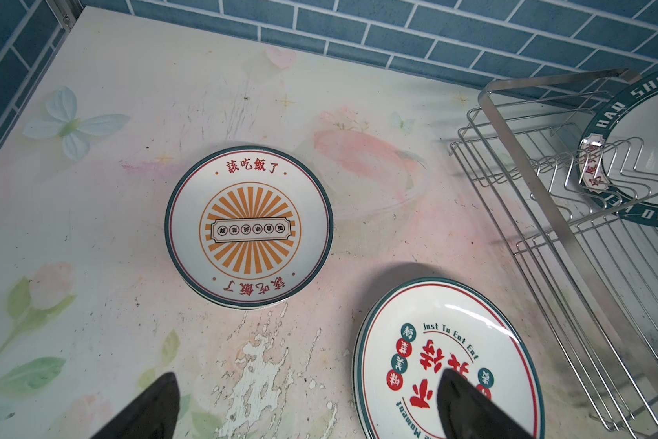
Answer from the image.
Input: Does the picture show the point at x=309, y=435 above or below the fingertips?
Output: Below
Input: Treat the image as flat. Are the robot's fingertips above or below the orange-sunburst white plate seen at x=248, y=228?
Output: Below
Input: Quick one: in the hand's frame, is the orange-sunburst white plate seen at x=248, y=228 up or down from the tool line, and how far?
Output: Down 4.7 cm
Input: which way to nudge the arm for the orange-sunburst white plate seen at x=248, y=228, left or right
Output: Left
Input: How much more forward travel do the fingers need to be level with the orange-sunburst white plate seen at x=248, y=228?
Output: 20.8 cm
